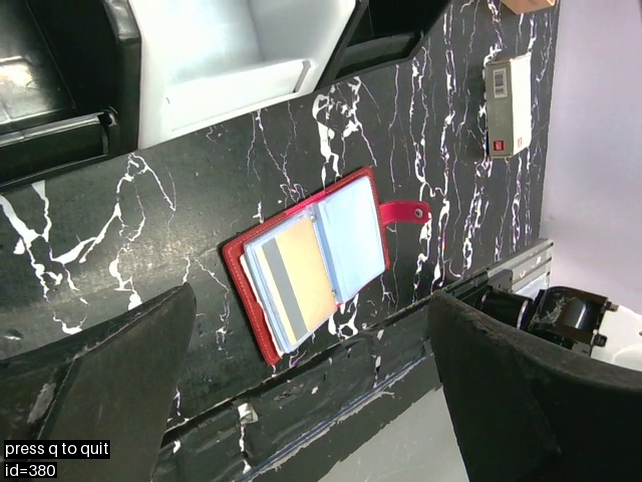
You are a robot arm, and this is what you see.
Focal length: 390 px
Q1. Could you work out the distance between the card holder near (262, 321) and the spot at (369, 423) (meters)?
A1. Around 0.206 metres, point to point.

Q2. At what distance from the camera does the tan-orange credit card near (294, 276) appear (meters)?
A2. Somewhere near 0.294 metres.

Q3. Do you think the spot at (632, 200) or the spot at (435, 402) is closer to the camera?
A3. The closer one is the spot at (435, 402).

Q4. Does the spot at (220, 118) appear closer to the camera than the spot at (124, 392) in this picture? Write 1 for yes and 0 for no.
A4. 0

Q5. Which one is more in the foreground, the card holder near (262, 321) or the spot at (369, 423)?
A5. That's the card holder near (262, 321).

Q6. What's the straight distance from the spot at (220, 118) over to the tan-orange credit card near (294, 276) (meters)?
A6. Roughly 0.129 metres in a straight line.

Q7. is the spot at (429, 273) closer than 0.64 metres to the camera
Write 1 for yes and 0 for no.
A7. 1

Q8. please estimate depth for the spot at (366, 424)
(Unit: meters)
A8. The depth is 0.409 metres.

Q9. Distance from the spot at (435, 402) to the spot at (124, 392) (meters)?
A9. About 0.501 metres, straight-line.

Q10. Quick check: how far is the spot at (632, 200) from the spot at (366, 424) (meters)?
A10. The distance is about 0.570 metres.

